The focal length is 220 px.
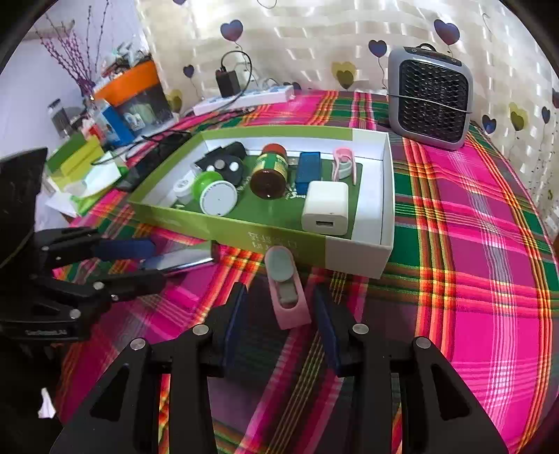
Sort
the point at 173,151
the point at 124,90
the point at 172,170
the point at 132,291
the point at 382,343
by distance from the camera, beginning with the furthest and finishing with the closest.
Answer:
1. the point at 124,90
2. the point at 173,151
3. the point at 172,170
4. the point at 132,291
5. the point at 382,343

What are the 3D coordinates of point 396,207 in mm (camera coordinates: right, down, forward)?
(100, -22, 163)

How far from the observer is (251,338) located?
0.12m

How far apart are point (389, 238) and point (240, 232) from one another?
9.3 cm

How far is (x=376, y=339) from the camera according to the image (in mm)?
69

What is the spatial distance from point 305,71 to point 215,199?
1.482ft

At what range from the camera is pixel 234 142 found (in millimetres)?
241

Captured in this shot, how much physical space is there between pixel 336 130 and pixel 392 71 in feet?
0.40

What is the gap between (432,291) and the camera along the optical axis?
4.37 inches

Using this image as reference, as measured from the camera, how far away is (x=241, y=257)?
15.9cm

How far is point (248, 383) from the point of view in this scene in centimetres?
10.0

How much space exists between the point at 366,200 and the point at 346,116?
0.22 m

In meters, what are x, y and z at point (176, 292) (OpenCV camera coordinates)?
(-0.078, 0.045, 0.148)

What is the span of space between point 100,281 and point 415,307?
0.648 ft

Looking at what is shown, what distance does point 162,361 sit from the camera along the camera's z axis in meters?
0.06

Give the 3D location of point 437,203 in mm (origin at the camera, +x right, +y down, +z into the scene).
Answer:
(145, -28, 156)

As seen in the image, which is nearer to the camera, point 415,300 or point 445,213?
point 415,300

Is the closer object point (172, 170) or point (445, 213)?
point (445, 213)

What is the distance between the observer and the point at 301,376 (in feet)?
0.33

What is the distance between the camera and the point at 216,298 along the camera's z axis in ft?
0.46

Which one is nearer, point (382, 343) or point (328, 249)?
point (382, 343)

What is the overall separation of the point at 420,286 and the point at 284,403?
0.362 ft

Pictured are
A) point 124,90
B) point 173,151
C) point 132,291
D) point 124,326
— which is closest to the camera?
point 132,291
